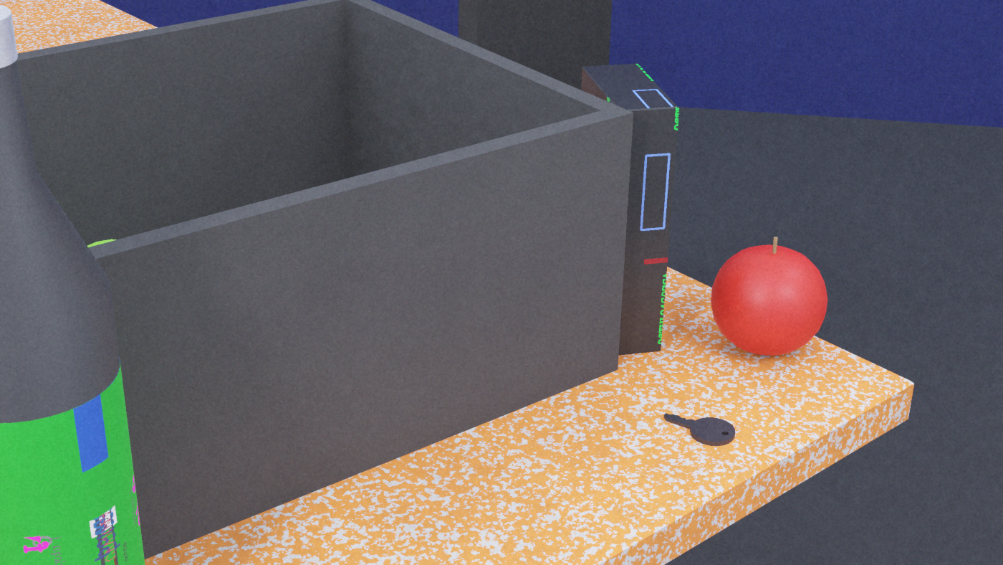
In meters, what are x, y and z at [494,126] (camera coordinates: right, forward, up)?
(-0.004, 0.905, 0.099)

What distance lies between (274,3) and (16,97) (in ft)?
10.101

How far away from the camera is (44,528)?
1.900 feet

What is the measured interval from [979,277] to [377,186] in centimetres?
220.0

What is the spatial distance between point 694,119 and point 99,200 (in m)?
2.600

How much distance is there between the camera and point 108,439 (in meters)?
0.586

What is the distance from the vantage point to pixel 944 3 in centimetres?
329.4

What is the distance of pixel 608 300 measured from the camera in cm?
86.2

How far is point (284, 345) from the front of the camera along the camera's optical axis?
0.722 m

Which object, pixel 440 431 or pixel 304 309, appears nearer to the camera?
pixel 304 309

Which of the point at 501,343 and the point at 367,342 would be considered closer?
the point at 367,342

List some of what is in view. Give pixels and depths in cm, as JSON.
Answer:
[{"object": "key", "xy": [706, 429], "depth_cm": 82.7}]

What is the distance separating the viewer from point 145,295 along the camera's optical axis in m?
0.661

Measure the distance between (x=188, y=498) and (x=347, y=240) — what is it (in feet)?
0.502

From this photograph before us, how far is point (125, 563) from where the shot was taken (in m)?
0.615

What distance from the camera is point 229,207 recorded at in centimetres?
101.4

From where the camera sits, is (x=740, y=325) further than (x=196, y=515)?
Yes

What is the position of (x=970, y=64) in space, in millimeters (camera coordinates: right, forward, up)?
(1099, 3348, 511)
